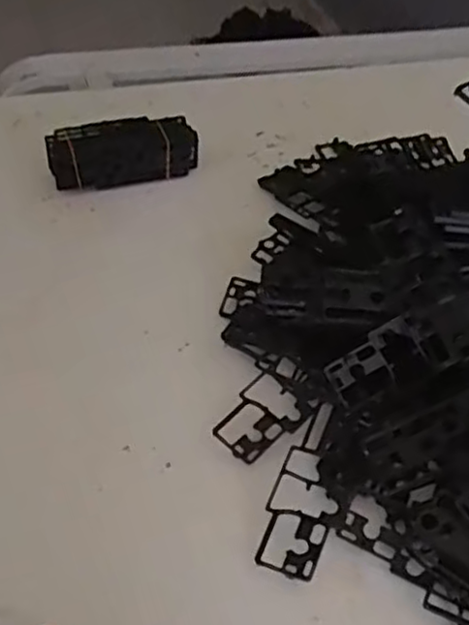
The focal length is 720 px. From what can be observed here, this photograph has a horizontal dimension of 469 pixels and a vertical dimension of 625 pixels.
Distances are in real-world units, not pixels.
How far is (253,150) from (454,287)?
0.980ft

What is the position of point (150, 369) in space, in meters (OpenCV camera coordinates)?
(-0.060, 0.041, 0.506)

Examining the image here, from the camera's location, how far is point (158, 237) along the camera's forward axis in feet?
1.992

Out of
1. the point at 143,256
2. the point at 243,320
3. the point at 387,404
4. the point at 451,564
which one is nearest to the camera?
the point at 451,564

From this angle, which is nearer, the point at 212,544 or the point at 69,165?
the point at 212,544

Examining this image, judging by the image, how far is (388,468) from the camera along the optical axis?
43.4 centimetres

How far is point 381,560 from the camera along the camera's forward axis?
0.411 metres

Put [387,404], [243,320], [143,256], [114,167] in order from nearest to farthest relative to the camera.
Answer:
[387,404] → [243,320] → [143,256] → [114,167]

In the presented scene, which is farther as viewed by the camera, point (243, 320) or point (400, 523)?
point (243, 320)

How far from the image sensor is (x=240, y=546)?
41.1cm

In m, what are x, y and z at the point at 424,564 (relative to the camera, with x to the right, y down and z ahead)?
(0.109, 0.144, 0.410)

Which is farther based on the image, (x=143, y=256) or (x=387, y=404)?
(x=143, y=256)

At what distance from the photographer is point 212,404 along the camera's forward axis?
0.476 meters

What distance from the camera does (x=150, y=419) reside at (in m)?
0.471

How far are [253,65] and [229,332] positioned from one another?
1.805ft

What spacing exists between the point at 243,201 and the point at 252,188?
27mm

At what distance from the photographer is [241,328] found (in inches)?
20.71

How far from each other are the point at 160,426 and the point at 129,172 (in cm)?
28.5

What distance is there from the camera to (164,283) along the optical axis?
0.564 metres

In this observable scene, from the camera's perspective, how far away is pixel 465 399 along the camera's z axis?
435 millimetres

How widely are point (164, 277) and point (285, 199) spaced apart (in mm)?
143

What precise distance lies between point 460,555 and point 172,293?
281 millimetres

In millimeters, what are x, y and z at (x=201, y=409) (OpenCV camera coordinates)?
(-22, 64, 474)
